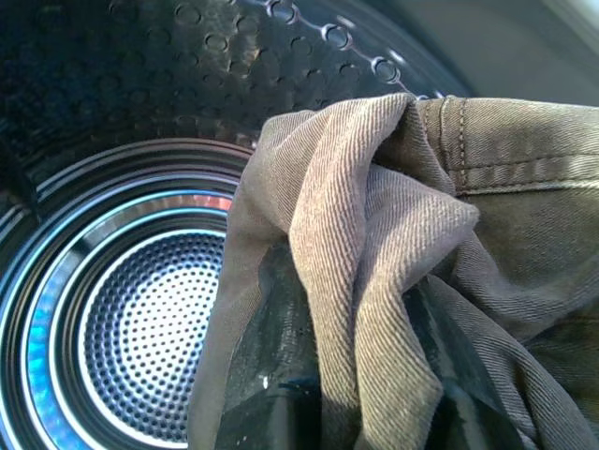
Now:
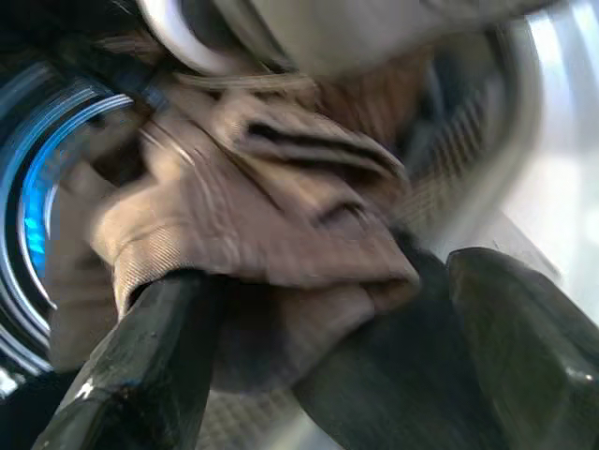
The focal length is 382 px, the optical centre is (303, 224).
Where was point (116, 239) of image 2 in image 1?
moved
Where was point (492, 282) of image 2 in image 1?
on the gripper
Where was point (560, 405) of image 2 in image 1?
on the gripper
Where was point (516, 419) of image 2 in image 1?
on the gripper
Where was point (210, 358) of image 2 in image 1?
on the gripper
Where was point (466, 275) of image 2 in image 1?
on the gripper
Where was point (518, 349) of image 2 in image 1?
on the gripper
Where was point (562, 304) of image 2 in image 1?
on the gripper
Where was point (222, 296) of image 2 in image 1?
on the gripper
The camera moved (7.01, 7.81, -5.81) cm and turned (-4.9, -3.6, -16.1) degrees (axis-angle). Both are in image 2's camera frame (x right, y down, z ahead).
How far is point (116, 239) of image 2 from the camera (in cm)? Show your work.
Same point in image 1: it moved, so can't triangulate
Depth by eye ≈ 8.1 cm
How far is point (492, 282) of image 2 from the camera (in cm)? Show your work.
Same point in image 1: it moves with the camera, so can't triangulate
Depth by eye ≈ 7.8 cm
